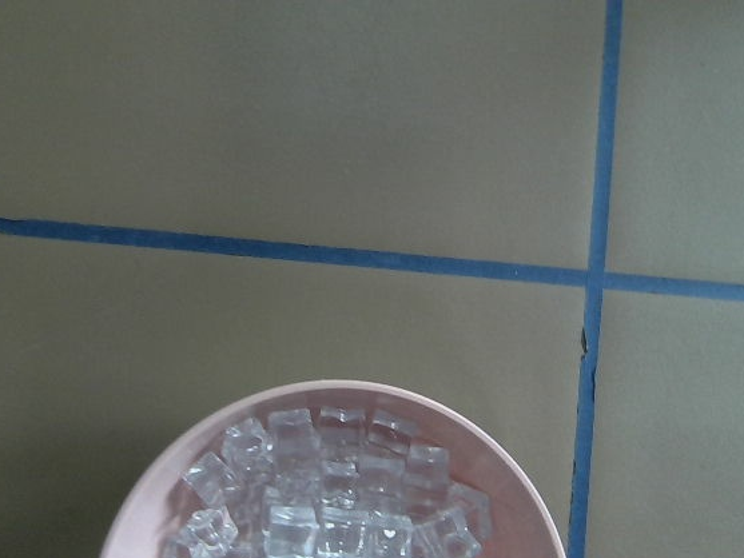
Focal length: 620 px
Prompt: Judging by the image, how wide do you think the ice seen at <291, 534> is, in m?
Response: 0.023 m.

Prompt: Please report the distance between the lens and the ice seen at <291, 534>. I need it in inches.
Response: 11.6 in.

